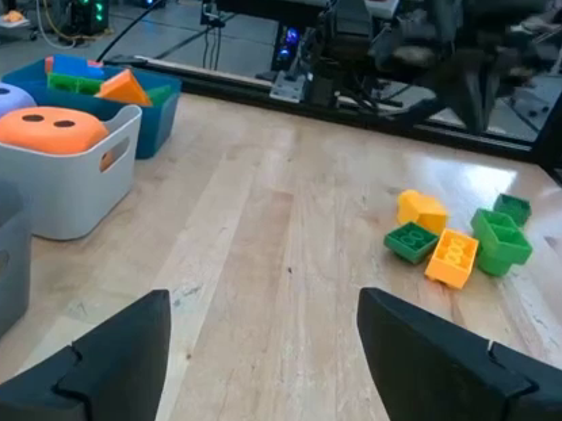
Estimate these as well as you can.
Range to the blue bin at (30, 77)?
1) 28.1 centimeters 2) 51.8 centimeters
2
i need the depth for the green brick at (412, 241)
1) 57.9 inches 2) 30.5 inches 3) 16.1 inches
3
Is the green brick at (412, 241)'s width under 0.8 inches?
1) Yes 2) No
2
